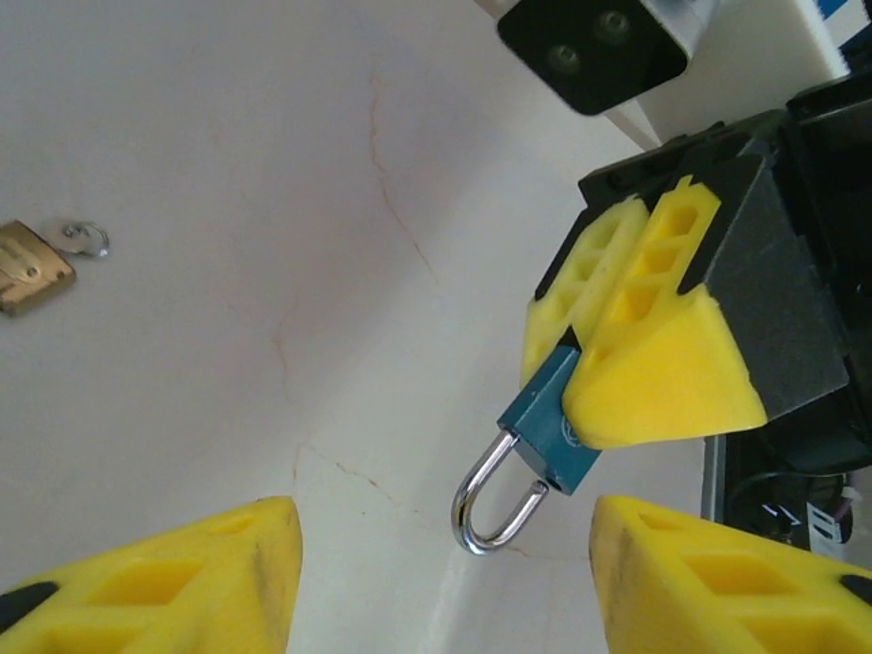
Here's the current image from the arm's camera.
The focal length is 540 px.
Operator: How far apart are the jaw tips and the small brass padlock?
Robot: Distance is 18.3 cm.
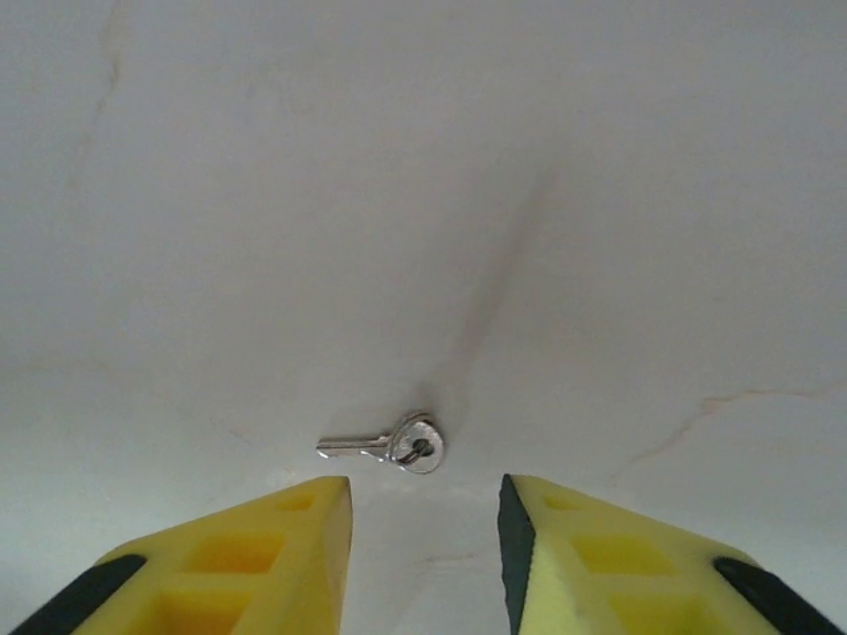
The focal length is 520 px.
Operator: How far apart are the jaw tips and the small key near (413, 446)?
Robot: Distance is 4.0 cm.
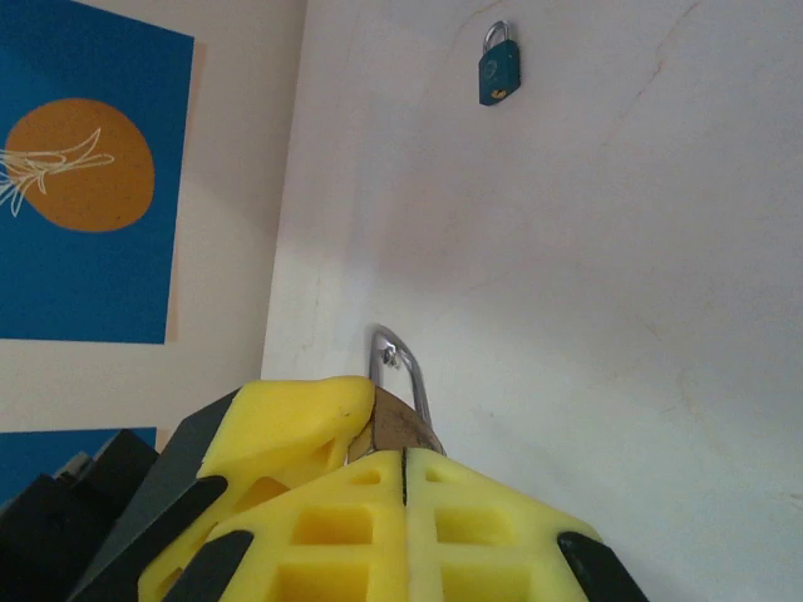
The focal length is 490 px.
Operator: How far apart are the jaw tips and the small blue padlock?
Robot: Distance is 23.0 cm.
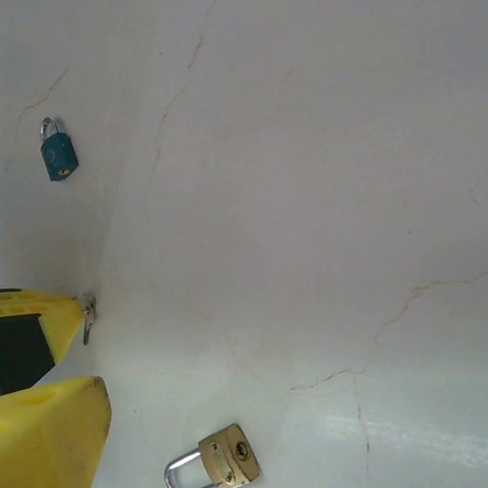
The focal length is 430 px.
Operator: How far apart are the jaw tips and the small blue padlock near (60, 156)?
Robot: Distance is 26.7 cm.
